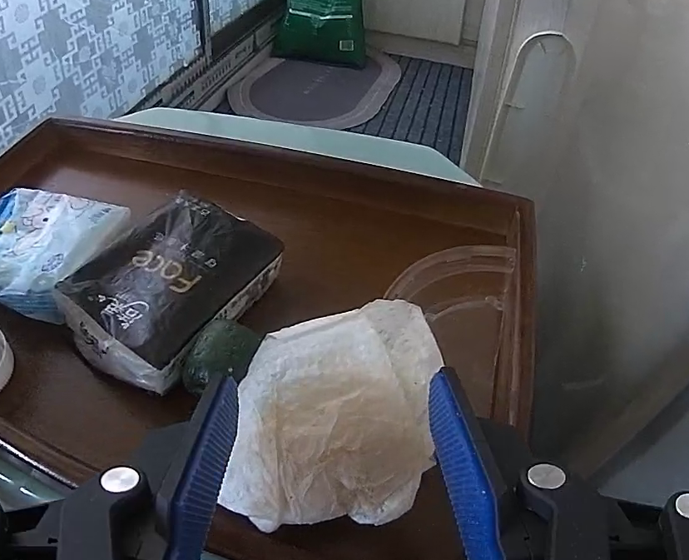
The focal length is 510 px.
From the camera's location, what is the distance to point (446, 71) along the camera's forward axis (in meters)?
1.348

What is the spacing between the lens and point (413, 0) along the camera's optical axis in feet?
4.187

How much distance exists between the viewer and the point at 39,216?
19.8 centimetres

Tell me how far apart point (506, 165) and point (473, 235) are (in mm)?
421

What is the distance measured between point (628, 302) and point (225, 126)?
0.251m

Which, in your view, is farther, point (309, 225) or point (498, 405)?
point (309, 225)

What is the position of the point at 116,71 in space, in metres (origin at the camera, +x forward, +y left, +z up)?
(0.784, 0.402, 0.364)

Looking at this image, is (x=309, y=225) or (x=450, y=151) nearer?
(x=309, y=225)

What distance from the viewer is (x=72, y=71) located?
2.213ft

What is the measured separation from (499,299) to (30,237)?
198 mm

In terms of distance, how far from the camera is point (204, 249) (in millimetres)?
179

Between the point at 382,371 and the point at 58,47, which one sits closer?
the point at 382,371

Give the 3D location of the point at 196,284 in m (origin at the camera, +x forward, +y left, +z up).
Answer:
(0.167, 0.049, -0.002)

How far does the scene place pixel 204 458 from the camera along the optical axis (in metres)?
0.093

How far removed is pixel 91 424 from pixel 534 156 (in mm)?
560

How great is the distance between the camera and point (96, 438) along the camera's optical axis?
147 millimetres

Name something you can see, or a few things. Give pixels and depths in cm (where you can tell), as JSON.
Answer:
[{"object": "tray", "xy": [334, 255], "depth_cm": 21.2}, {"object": "crumpled white wrapper", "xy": [343, 428], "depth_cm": 12.6}, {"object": "pale green stand", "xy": [285, 128], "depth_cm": 30.8}, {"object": "clear plastic lid", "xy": [451, 278]}]

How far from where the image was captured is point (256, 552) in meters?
0.115
